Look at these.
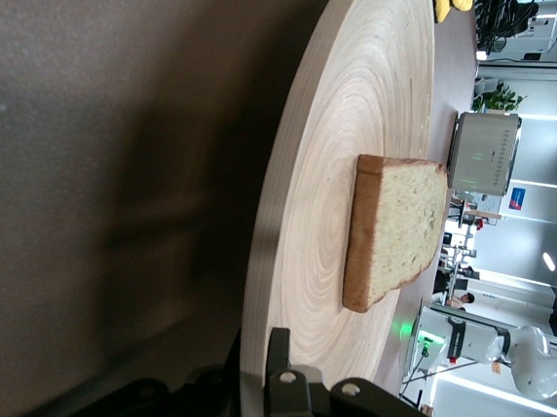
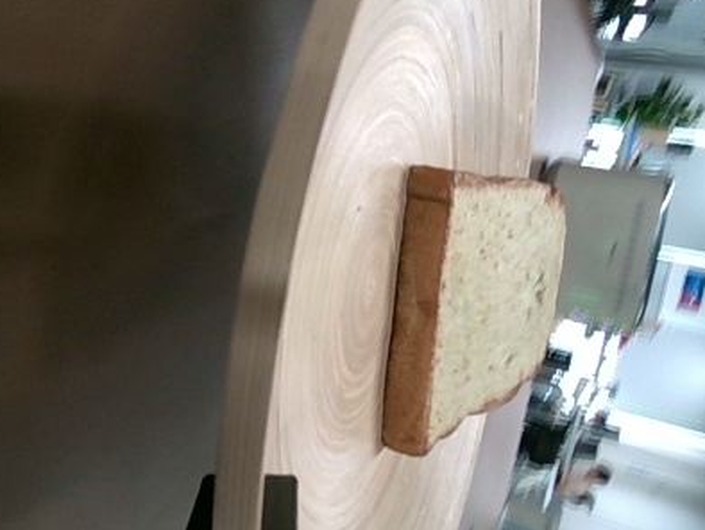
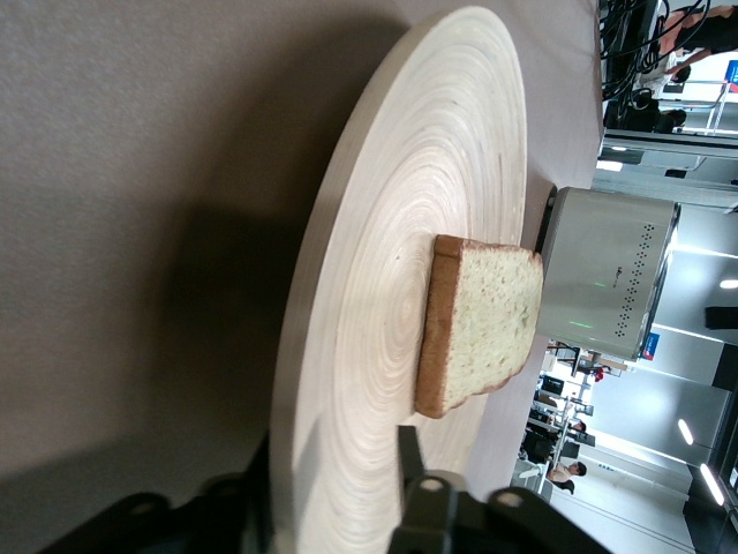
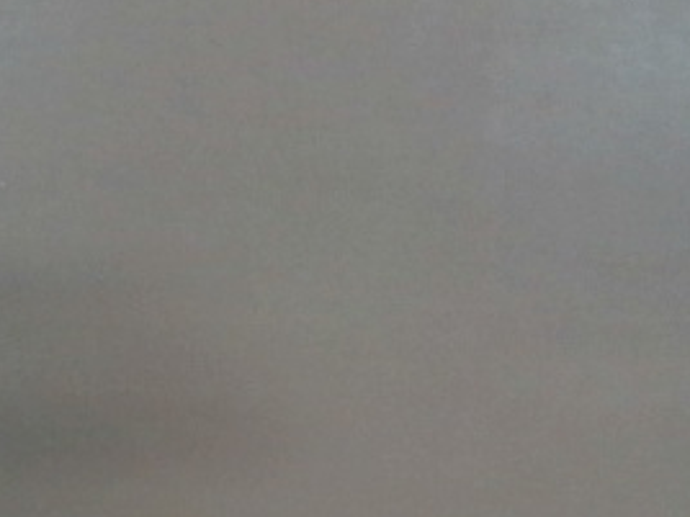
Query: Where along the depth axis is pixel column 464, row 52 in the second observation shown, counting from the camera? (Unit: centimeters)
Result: Around 26.4 centimetres.
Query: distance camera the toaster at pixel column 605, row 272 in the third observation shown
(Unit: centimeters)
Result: Around 65.3 centimetres.
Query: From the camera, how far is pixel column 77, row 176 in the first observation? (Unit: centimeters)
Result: Around 9.7 centimetres.
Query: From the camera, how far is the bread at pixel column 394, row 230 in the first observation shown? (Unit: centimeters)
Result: Around 28.9 centimetres.
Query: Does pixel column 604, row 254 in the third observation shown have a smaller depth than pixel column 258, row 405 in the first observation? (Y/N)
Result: N.
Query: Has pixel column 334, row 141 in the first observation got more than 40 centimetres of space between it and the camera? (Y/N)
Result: N.
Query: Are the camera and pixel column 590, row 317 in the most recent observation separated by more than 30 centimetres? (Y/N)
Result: Y.
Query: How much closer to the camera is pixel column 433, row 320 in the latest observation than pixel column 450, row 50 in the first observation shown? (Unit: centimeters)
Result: 14.6 centimetres.
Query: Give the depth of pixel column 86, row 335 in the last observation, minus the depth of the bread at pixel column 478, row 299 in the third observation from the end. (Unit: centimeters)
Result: 28.2 centimetres.
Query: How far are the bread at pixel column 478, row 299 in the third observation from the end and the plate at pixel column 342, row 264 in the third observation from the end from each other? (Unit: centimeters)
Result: Around 10.1 centimetres.
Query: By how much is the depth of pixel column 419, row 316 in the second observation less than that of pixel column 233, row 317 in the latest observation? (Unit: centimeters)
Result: 30.5 centimetres.
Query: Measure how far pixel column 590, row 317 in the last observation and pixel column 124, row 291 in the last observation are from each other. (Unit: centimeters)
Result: Around 27.1 centimetres.
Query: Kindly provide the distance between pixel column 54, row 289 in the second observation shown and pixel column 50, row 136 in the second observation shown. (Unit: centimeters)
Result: Around 4.1 centimetres.
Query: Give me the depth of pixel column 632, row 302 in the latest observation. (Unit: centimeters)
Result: Around 58.0 centimetres.
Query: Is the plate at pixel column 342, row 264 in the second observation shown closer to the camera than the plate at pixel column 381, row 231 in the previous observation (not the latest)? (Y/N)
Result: N.
